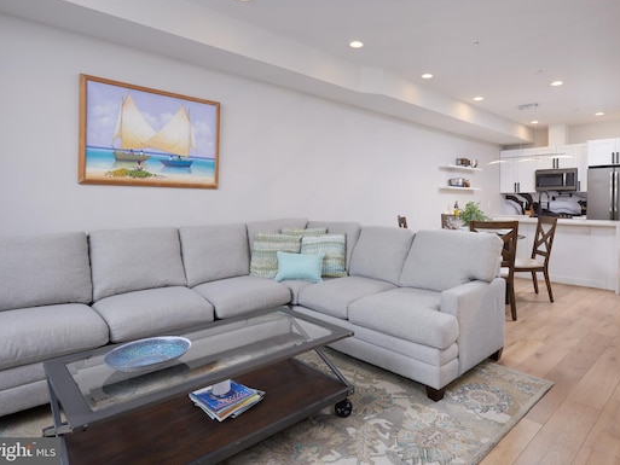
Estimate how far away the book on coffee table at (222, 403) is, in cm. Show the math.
Edges: (200, 409), (262, 390)
True span ~ 30.7 cm
Span in pixels = sqrt((262 - 200)**2 + (409 - 390)**2) = 65 px
Focal length ~ 380 px
Depth = focal length * true span / span in pixels = 380 * 30.7 / 65 = 179.5 cm
